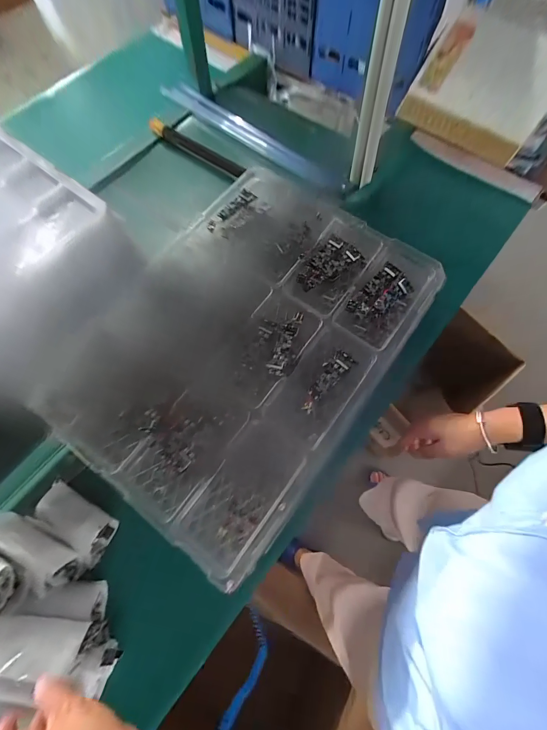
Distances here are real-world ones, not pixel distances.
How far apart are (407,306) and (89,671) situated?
0.637m

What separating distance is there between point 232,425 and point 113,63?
0.954 meters

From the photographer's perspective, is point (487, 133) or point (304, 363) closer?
point (304, 363)

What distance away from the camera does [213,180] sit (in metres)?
0.719

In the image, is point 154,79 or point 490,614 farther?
point 154,79

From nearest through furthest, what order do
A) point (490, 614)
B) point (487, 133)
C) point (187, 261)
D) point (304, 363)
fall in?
point (490, 614) → point (304, 363) → point (187, 261) → point (487, 133)

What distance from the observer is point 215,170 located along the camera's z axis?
2.310ft

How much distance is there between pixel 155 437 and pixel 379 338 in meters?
0.364

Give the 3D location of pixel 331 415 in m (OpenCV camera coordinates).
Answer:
(0.082, 0.072, 0.446)

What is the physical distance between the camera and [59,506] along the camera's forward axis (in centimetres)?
41.9

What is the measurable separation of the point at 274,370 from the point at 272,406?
54mm

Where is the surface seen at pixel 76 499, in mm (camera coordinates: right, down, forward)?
(-270, 185, 429)

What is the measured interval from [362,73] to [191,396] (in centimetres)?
81.2

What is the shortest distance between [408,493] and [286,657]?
517 millimetres

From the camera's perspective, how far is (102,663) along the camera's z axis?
370 mm

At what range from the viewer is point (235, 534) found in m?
0.401

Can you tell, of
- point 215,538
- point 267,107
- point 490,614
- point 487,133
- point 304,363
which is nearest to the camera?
point 490,614

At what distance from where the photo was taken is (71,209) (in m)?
0.514

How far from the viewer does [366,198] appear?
678 millimetres

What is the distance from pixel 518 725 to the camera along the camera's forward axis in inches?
5.76

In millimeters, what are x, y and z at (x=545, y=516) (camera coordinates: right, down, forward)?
(179, 100, 206)

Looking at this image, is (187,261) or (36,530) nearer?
(36,530)

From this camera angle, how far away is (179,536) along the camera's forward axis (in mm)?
387
